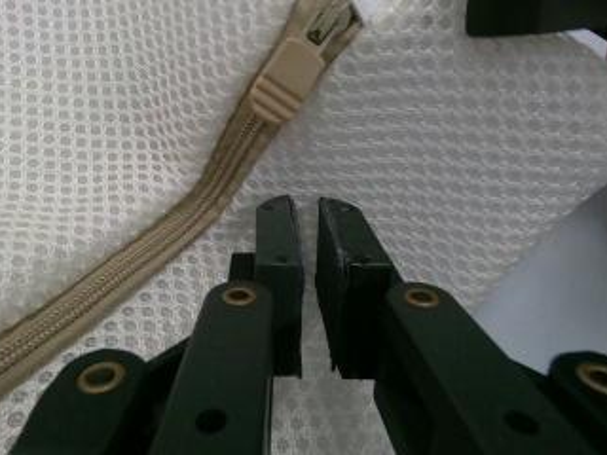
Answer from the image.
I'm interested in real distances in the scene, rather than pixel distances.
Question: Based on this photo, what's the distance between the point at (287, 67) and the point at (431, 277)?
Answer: Roughly 2.7 inches.

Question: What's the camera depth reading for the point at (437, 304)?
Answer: Roughly 2.7 inches.

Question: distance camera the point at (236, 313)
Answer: Roughly 2.6 inches.

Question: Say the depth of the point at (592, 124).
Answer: Roughly 4.3 inches.

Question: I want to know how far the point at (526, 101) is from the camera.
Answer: Roughly 4.4 inches.

